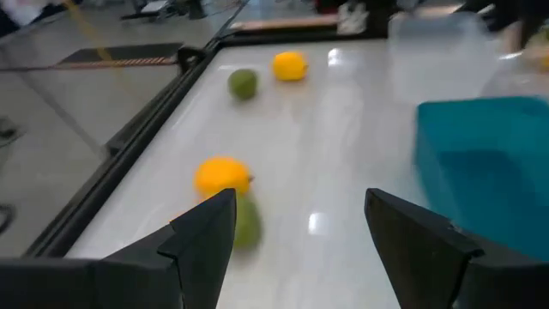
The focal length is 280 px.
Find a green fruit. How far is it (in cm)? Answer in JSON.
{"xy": [243, 78], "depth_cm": 46.6}
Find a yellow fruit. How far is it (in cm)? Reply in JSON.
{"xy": [288, 61], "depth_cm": 49.2}
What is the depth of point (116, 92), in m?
2.526
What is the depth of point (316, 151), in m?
0.372
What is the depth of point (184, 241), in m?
0.066
